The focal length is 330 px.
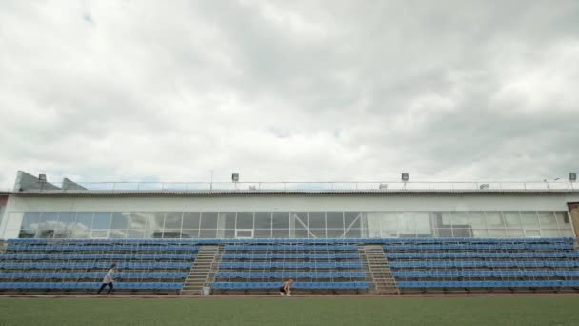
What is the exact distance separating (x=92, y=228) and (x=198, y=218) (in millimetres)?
7940

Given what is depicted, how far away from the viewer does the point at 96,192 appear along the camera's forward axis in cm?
2514

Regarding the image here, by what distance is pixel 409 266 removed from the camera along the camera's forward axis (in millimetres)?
19594

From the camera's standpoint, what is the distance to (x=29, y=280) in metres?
19.2

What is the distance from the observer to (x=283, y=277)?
742 inches

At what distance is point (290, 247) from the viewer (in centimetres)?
2183

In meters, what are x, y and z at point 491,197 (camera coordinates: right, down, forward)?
(15.27, 2.62, 25.08)

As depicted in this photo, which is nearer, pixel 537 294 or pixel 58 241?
pixel 537 294

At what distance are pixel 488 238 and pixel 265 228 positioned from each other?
51.7ft

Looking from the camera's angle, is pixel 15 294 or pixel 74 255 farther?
pixel 74 255

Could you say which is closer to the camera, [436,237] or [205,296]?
[205,296]

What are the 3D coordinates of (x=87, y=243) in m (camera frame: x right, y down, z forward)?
(-13.89, 5.52, 22.81)

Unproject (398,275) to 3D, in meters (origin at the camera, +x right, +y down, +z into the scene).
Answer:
(6.24, 6.40, 19.00)

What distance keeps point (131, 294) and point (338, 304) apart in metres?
11.9

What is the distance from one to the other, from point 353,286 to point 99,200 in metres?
19.9

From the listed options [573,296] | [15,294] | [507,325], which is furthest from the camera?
[15,294]

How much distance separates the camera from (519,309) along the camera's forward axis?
32.3ft

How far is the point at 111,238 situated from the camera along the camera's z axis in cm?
2430

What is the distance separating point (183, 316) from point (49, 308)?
520cm

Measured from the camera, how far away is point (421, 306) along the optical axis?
1098 centimetres

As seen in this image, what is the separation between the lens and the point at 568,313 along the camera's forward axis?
877 cm

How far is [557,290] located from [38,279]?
29279 mm

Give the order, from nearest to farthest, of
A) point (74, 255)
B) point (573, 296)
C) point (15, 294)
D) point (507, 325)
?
point (507, 325) → point (573, 296) → point (15, 294) → point (74, 255)
